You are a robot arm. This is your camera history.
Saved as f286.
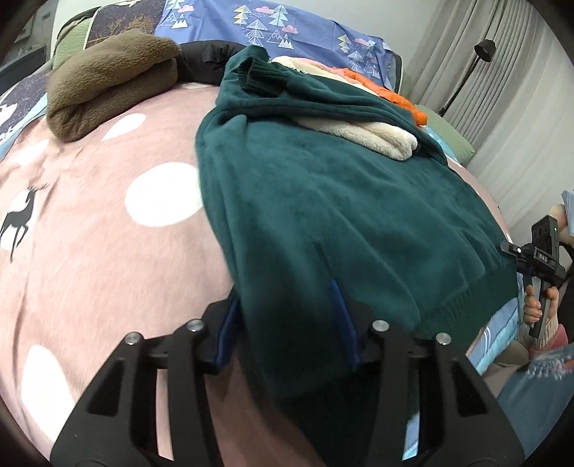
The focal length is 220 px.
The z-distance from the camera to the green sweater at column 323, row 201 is 0.158 meters.
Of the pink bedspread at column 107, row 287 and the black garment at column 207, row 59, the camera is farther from the black garment.
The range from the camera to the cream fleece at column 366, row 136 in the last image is 0.267 meters.
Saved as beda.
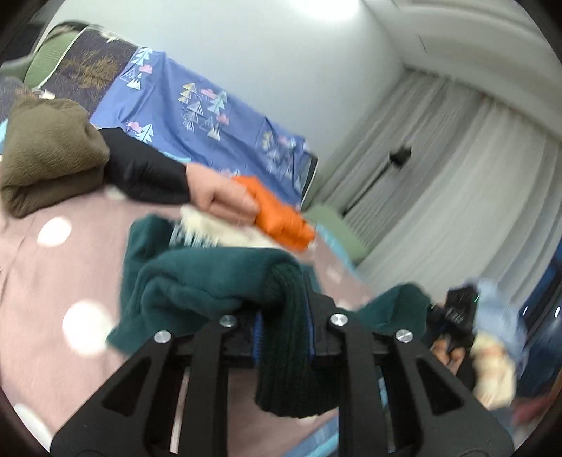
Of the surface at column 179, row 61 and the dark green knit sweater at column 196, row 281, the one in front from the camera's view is the dark green knit sweater at column 196, row 281.
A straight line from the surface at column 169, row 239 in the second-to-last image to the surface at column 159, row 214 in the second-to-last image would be 0.024 meters long.
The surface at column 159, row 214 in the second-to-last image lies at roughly 0.137 meters from the camera.
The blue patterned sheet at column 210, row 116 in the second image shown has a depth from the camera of 1.059 meters.
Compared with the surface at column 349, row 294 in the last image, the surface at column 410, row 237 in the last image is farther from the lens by 0.550 meters.
